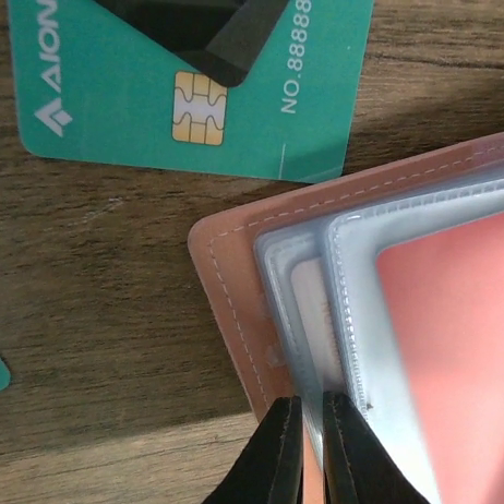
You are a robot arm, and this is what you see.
For the teal credit card near [122, 81], give the up-or-down offset from the gripper's boresight in the wrist image. In mm, please. Return JSON. Use signs: + is up. -> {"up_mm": 70}
how should the end effector move to reach the salmon-pink card holder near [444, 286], relative to itself
In mm, please. Return JSON. Positive means right and up and forward. -> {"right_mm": 27, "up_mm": 31, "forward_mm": 6}
Lateral shift needed to align the end effector with the teal credit card near [122, 81] in mm? Return JSON. Use signs: + is right. -> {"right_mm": -30}
